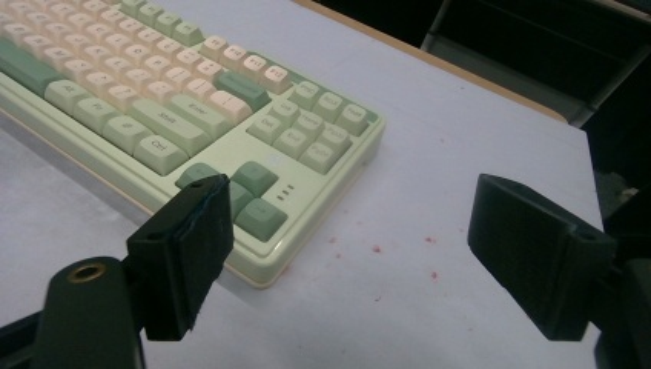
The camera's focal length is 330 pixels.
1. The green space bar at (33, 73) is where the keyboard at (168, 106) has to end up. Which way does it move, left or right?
left
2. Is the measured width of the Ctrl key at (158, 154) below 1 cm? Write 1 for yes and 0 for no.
0
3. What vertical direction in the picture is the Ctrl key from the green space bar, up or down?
down
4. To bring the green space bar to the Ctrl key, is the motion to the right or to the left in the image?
right
